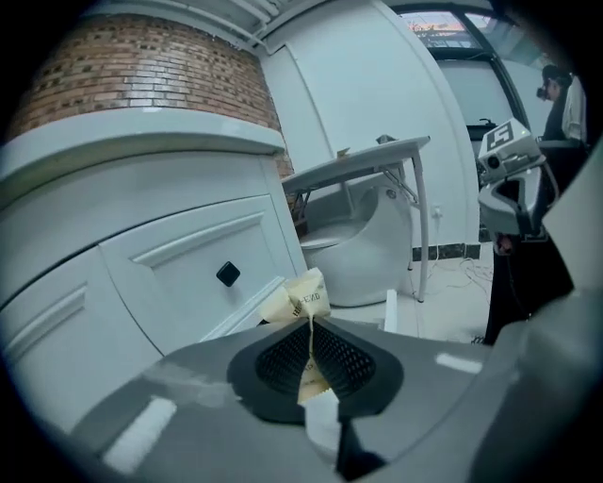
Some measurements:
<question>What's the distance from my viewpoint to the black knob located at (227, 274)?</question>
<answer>about 19.1 centimetres</answer>
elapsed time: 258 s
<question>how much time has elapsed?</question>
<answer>258 s</answer>
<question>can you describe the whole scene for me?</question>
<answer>a dark gripper is holding a crumpled, pale yellow wrapper-like item in front of white cabinets with a brick wall above. further back there's a white table with a rounded white chair by it, and on the right a person in dark clothes stands near some white robotic equipment.</answer>
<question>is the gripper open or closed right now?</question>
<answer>closed around something</answer>
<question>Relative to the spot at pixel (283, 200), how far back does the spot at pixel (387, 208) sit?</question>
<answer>about 24.1 centimetres</answer>
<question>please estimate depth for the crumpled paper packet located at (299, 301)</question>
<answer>about 11.6 centimetres</answer>
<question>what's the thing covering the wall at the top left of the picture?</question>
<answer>brickwork</answer>
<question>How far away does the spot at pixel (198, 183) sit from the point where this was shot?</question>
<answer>about 17.7 centimetres</answer>
